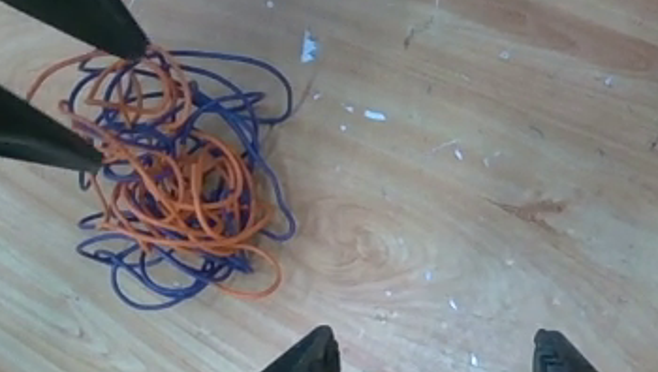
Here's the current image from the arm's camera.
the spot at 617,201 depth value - 26 cm
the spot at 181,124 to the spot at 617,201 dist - 17 cm
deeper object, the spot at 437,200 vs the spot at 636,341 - the spot at 437,200
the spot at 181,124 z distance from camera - 32 cm
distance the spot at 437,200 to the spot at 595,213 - 6 cm
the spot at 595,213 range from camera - 27 cm
